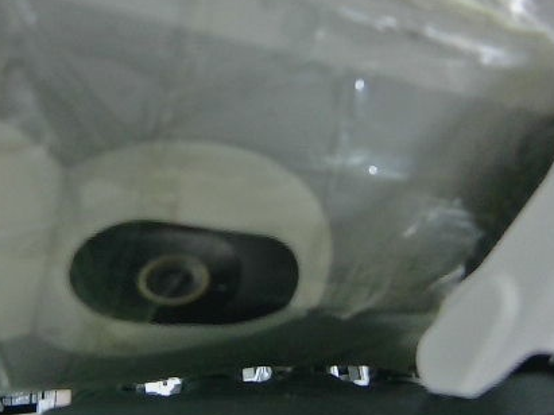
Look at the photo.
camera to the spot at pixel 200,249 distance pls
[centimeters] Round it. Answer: 12 cm.
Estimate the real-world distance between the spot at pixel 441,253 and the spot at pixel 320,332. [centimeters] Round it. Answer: 3 cm.
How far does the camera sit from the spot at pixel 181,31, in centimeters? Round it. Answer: 9 cm.
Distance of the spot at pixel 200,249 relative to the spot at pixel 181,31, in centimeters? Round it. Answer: 4 cm.
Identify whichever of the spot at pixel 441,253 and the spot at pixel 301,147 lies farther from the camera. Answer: The spot at pixel 441,253.
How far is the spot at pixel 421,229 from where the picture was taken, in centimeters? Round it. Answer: 12 cm.
